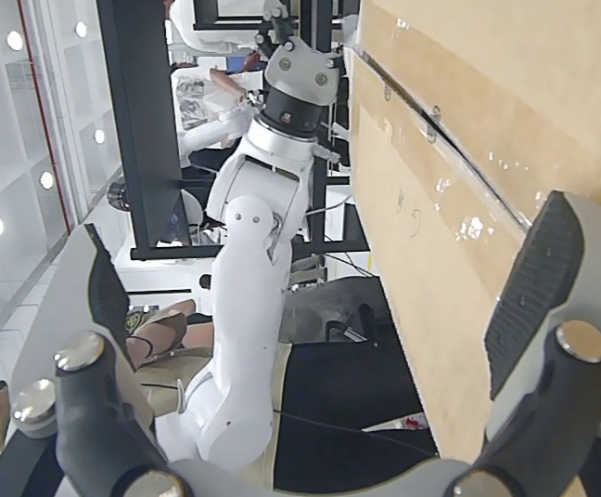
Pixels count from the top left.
Q1. Tell me the distance between the camera and pixel (417, 190). Give it in centimeters. Reply in plain English.
A1. Depth: 20.6 cm.

Q2. How far away from the viewer does pixel (246, 380) sit? Give it in centimeters. Reply in plain English.
A2. Pixel (246, 380) sits about 50.6 cm away.

Q3. i need the depth for pixel (479, 216)
Give it in centimeters. Reply in plain English.
A3. 14.6 cm from the camera.

